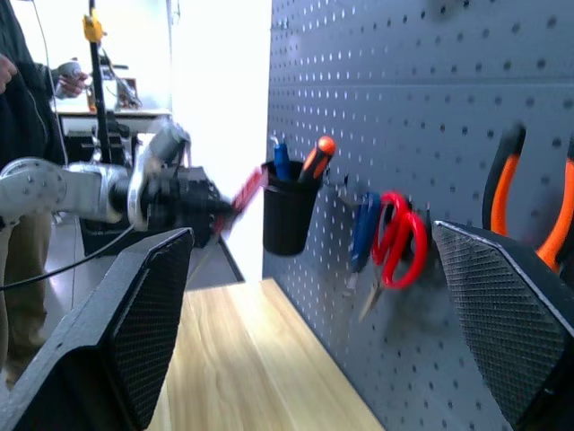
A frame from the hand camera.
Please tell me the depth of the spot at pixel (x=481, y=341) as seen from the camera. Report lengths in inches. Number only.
3.3
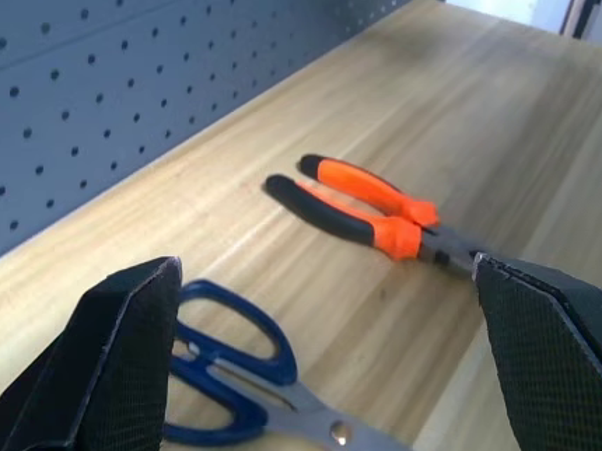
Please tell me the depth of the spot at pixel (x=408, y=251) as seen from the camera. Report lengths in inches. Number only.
12.5
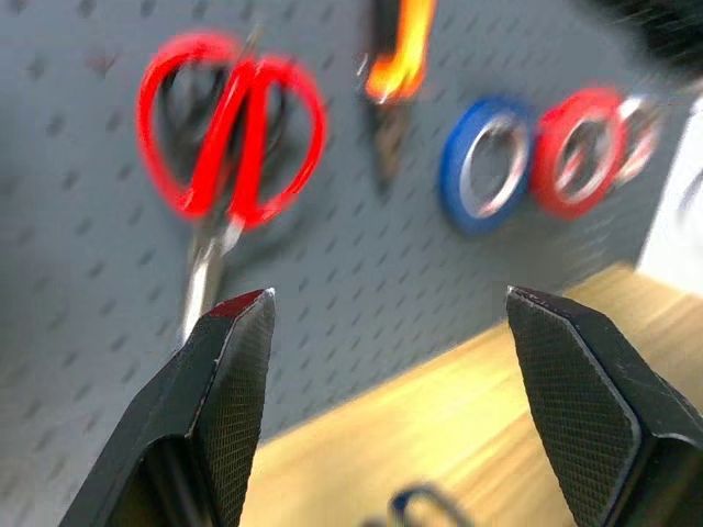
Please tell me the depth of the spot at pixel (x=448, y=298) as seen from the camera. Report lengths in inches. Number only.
16.5
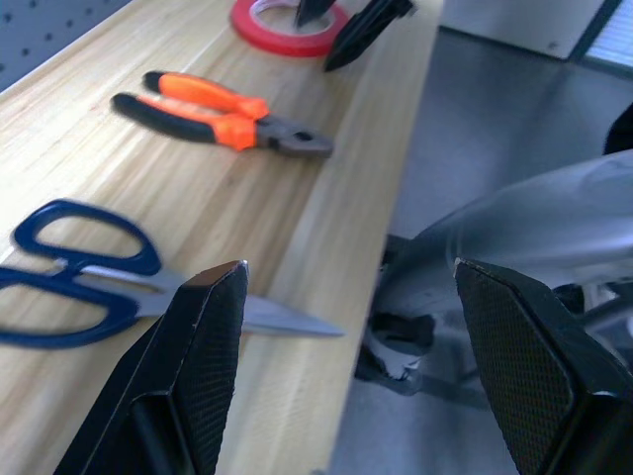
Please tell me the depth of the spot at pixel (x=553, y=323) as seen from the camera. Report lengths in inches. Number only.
2.6
